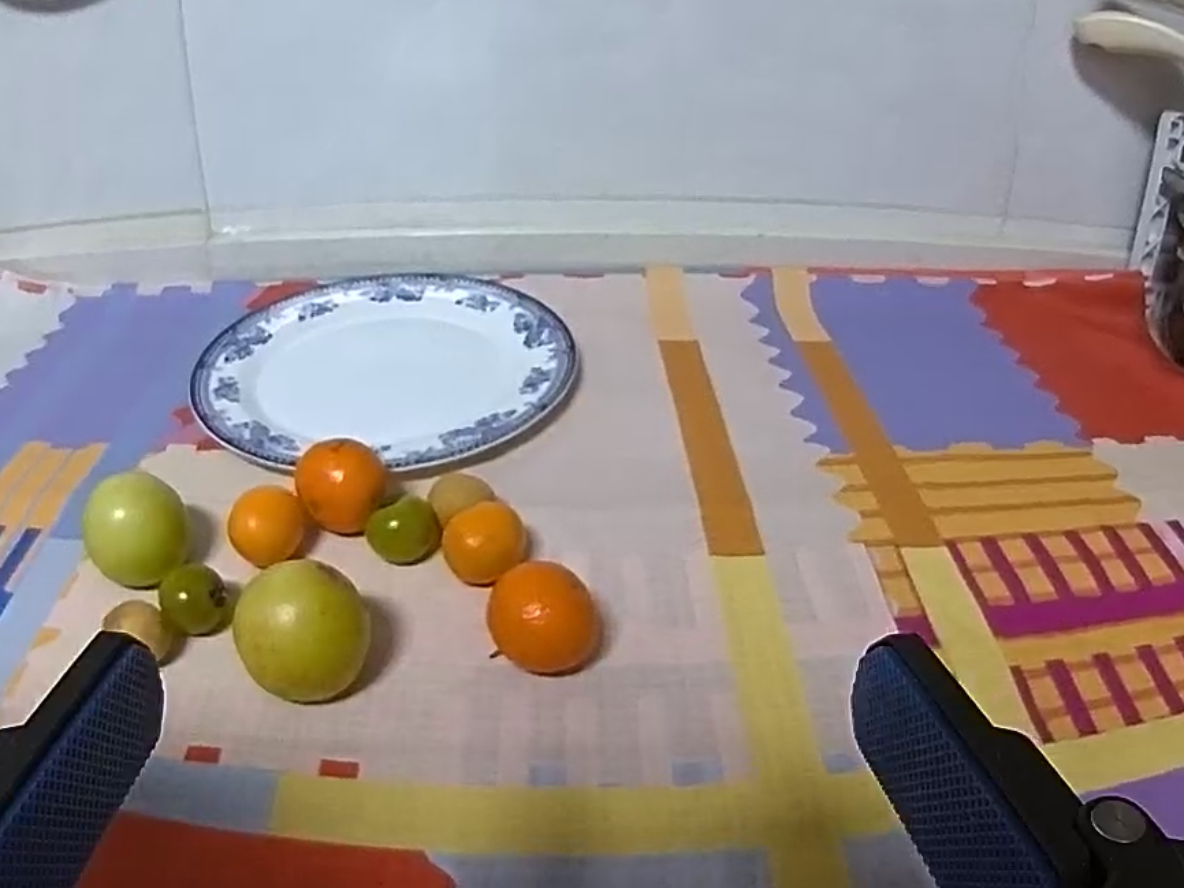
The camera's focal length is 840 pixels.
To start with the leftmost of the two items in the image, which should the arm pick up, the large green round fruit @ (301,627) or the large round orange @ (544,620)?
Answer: The large green round fruit
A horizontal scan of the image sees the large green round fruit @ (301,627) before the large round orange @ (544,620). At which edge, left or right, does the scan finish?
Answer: Right
